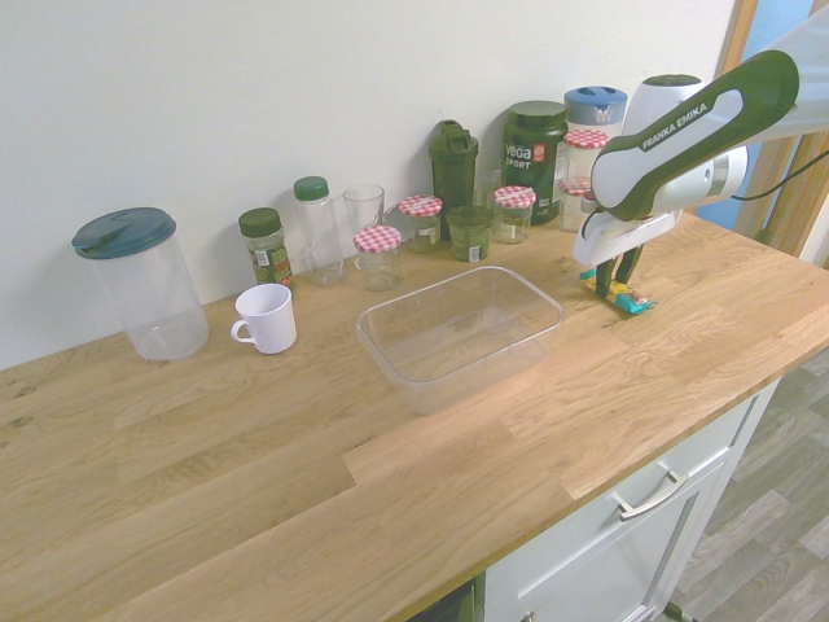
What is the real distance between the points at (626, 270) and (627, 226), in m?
0.117
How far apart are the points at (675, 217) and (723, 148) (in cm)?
35.5
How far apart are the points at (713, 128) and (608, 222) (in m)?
0.257
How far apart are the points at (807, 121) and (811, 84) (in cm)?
3.0
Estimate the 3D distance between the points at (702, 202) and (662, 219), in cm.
18.4
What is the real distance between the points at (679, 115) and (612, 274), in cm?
35.1
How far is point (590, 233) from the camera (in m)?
0.721
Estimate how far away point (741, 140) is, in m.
0.450
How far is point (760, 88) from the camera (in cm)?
41.5
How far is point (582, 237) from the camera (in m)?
0.729
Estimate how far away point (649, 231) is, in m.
0.780
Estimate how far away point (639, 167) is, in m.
0.546
